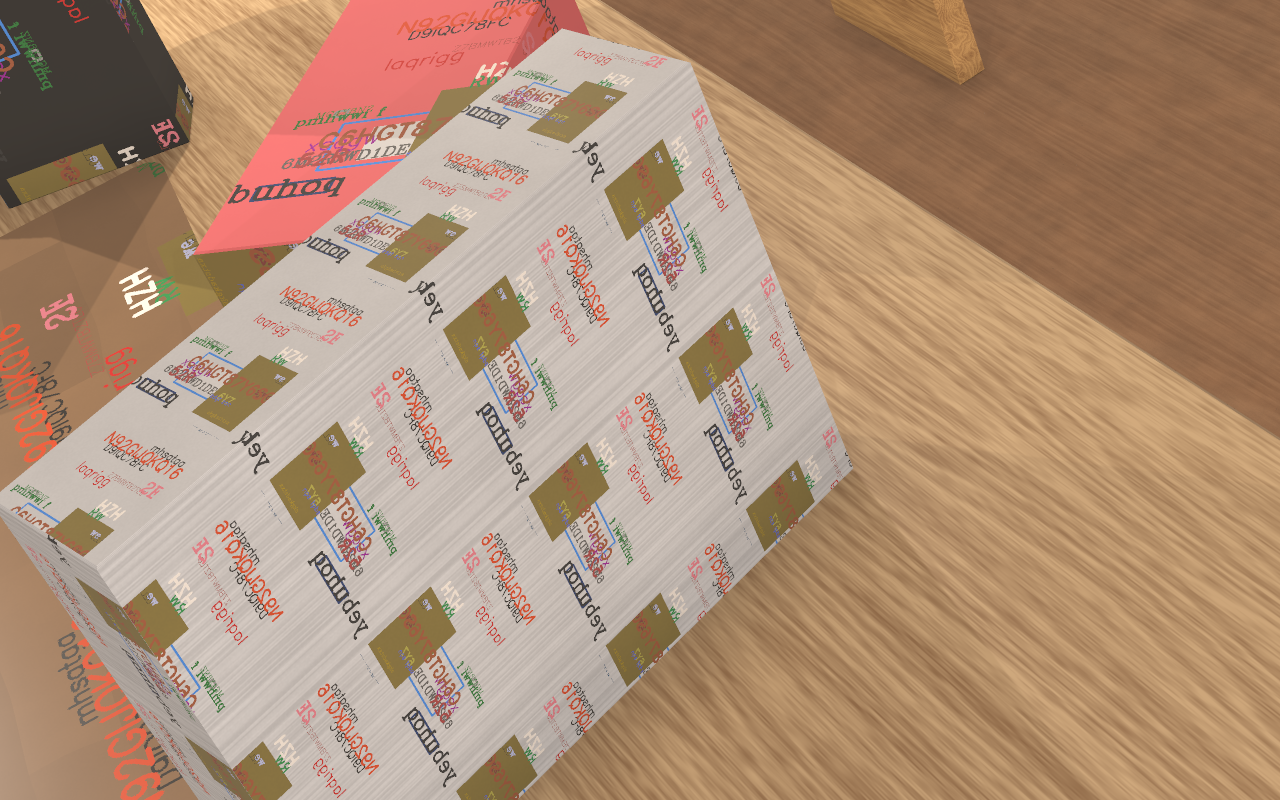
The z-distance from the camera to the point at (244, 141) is 112.8 cm.
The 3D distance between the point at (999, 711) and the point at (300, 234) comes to 34.4 cm.
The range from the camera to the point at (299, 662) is 68.2 cm.
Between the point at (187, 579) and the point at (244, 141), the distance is 50.9 cm.
